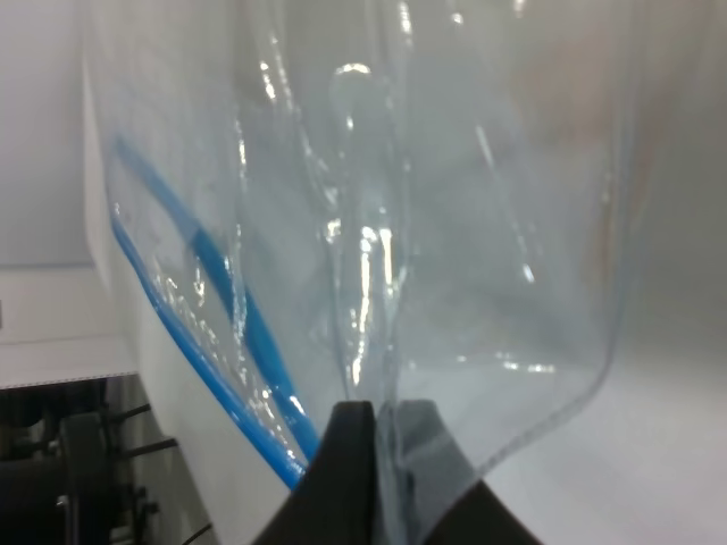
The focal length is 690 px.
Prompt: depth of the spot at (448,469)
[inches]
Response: 3.7

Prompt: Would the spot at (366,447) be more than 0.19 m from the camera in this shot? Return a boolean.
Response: False

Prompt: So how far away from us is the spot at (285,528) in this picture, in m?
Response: 0.079

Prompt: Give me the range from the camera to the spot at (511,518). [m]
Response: 0.084

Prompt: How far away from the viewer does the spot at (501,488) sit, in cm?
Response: 16.7

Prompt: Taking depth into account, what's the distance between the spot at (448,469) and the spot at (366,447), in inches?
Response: 0.5

